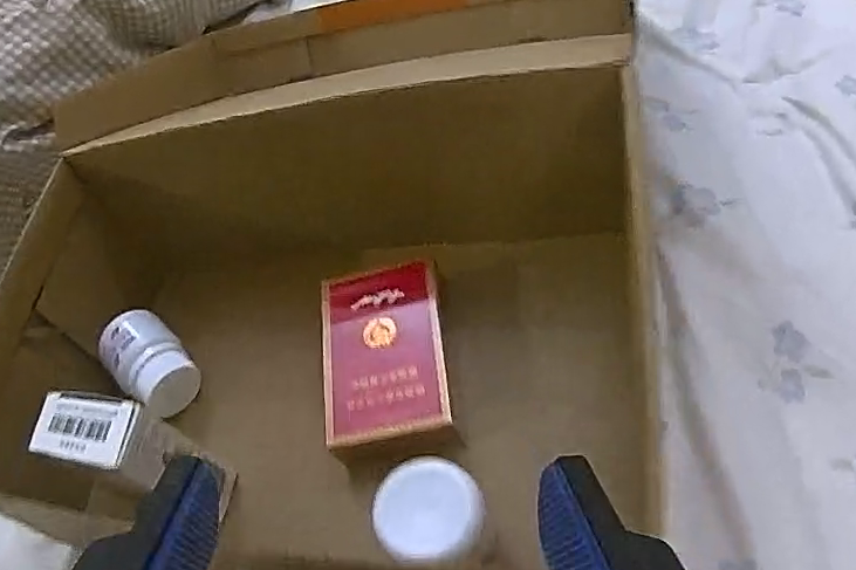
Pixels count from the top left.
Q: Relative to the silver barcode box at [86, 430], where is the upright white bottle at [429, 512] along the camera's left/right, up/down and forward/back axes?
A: 134 mm to the right, 18 mm down, 35 mm back.
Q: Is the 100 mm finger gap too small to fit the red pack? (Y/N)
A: N.
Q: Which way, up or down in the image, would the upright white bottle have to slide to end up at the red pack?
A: Up.
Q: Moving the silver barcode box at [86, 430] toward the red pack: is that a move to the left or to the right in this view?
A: Right.
